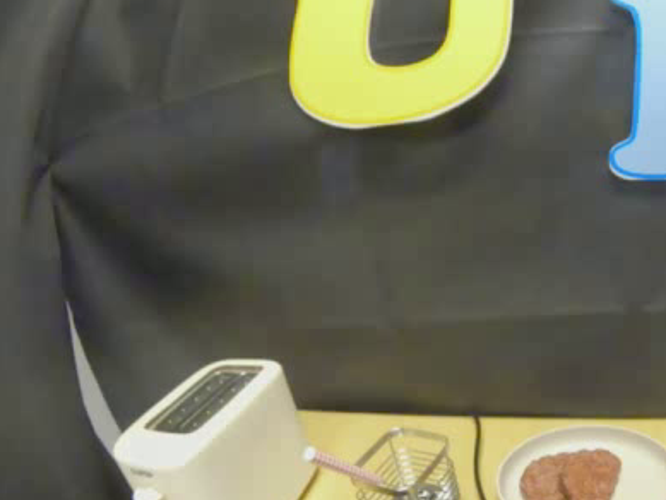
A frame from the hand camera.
The photo places the surface at x=545, y=144 at a depth of 24.2 in.
Ranking the surface at x=307, y=7 and the surface at x=610, y=180 by depth, the farther comes out as the surface at x=307, y=7.
The surface at x=555, y=245 has a depth from the camera of 24.9 in.
The vector from the surface at x=502, y=103 to the surface at x=555, y=245 has a length of 8.4 in.
The distance from the camera to the surface at x=502, y=103 is 24.8 in.
The camera sees the surface at x=582, y=23 at a depth of 22.2 in.
